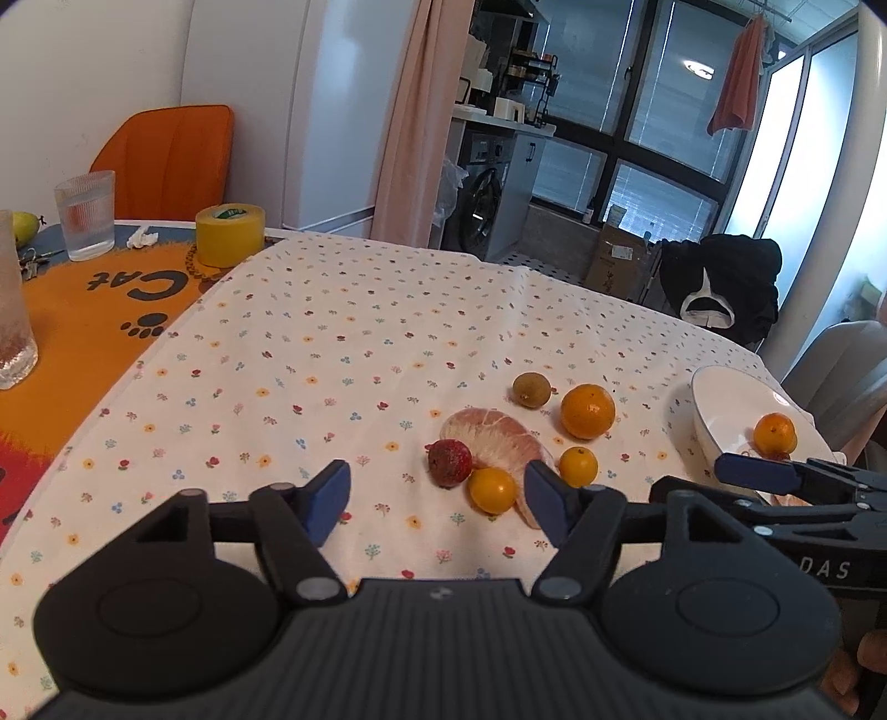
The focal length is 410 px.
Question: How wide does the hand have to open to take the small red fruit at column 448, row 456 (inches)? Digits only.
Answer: 0.9

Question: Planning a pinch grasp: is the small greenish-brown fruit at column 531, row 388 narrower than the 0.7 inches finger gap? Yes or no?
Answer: no

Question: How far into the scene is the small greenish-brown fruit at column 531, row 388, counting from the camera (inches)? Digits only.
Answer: 11.5

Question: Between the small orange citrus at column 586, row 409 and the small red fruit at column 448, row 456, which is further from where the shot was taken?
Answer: small orange citrus

